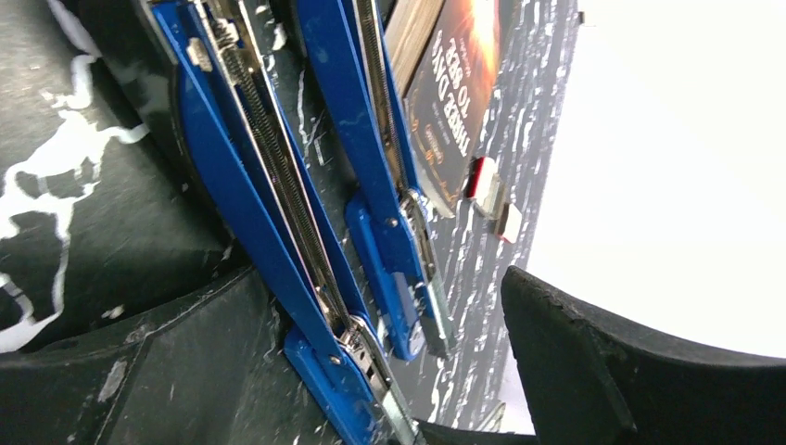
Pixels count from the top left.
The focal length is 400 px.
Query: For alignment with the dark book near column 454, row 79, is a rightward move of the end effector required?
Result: yes
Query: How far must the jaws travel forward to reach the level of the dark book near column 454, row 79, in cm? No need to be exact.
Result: ~15 cm
